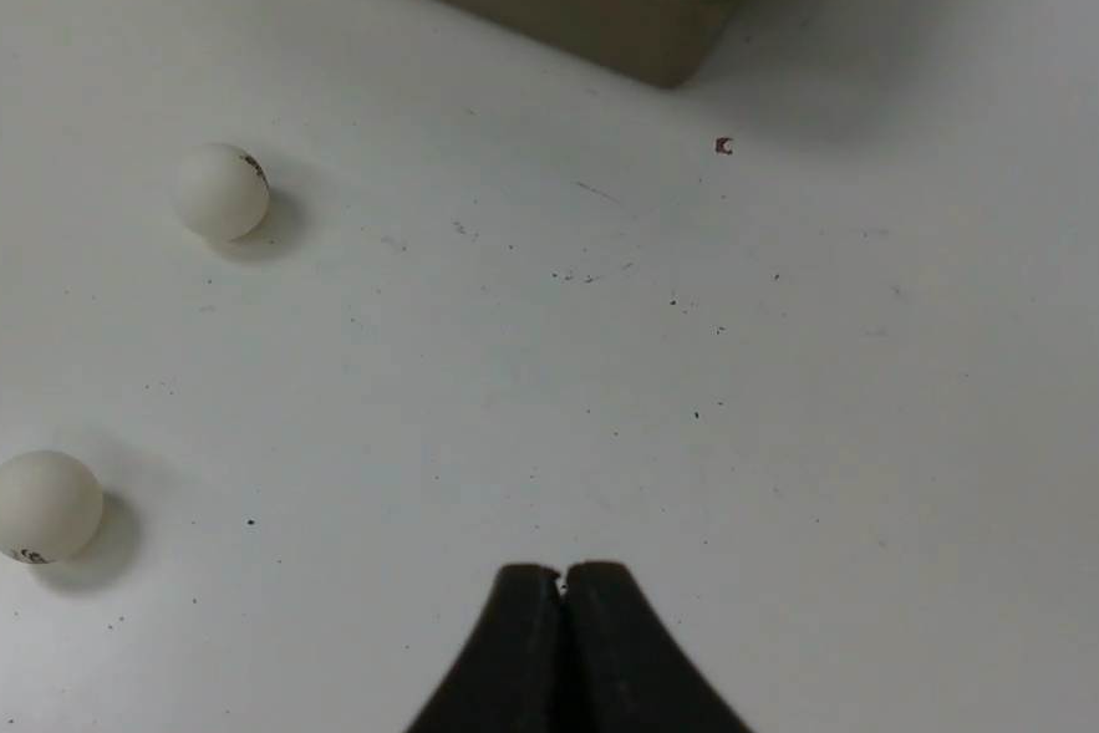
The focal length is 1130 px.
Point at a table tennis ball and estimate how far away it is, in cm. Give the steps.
Position in the image: (44, 494)
Opposite edges: (42, 451), (42, 563)
Size in the image = 563 − 451 = 112 px
True size ≈ 4.0 cm
Depth = focal length × true size / size in the image = 1130 × 4.0 / 112 = 40.4 cm
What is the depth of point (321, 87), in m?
0.537
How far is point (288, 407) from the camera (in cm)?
45.7
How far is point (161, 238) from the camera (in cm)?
49.5
